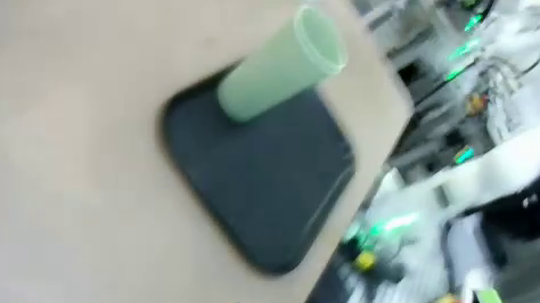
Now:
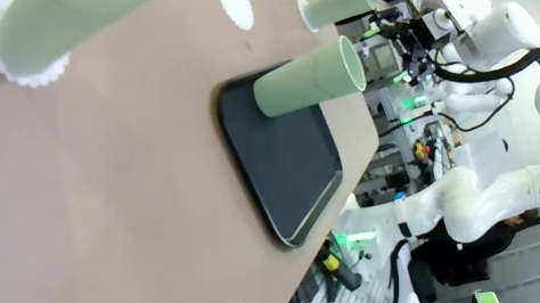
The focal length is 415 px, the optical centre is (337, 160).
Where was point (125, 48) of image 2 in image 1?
[32, 93]
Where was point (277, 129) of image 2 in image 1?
[257, 132]
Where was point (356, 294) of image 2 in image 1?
[402, 285]
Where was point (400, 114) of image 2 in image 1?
[446, 68]
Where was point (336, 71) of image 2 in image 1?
[297, 56]
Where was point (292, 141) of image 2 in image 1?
[280, 141]
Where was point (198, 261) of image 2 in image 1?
out of view
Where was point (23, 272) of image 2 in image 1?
out of view
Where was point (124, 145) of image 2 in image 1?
[38, 207]
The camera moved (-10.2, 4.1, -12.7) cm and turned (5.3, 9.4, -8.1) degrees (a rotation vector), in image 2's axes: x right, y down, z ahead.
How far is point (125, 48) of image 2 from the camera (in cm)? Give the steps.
Match in image 1: (32, 93)
Lens distortion: too large to triangulate
Estimated depth ≈ 40.2 cm
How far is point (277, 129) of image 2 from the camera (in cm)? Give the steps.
Match in image 1: (257, 132)
Lens distortion: small
With the camera's turn undone = (257, 132) rotated by (-5.3, -9.4, 8.1) degrees = (186, 154)
Parallax in x = 186 - 277 = -91 px
Pixels from centre = 186 - 337 = -151 px
Depth = (focal length * move right - pixels from centre * move ahead) / parallax = (415 * (-10.2) - (-151) * (-12.7)) / (-91) = (-4233 - 1917.7) / (-91) = -6150.7 / (-91) = 67.6 cm
